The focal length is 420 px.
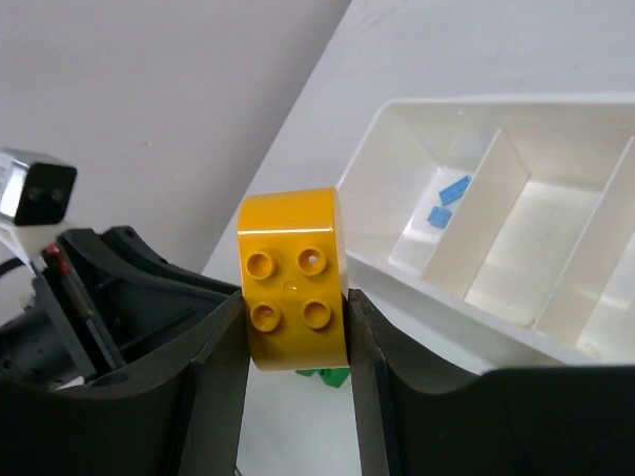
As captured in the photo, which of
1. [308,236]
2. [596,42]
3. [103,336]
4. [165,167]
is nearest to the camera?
[308,236]

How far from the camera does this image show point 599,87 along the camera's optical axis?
33.2cm

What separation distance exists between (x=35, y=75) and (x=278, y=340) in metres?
0.649

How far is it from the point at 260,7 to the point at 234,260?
0.443 meters

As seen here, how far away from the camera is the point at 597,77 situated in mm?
337

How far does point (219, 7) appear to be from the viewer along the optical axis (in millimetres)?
689

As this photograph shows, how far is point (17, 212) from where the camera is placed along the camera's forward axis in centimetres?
24.3

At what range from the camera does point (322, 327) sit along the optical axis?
0.126 m

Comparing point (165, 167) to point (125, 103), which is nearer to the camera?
point (125, 103)

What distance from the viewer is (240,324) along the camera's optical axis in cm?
11.8

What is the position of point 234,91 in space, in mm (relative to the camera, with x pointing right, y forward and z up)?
(-146, 738, 259)

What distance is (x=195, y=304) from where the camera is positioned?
0.240 metres

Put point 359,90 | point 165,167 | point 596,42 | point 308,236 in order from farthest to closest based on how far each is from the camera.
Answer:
point 165,167 → point 359,90 → point 596,42 → point 308,236

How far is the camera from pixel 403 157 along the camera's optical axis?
0.395m

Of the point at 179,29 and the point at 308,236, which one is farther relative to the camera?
the point at 179,29

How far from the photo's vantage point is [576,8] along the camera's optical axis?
15.00 inches

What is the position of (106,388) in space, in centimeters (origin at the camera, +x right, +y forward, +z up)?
(-3.3, 6.4, -2.4)

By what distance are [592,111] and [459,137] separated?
0.400 ft

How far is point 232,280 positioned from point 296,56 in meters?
0.442

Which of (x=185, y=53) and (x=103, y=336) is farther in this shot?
(x=185, y=53)

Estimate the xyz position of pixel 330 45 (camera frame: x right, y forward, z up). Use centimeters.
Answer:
(2.3, 72.5, 33.5)

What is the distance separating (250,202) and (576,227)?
0.858 feet

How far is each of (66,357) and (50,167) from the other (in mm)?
118
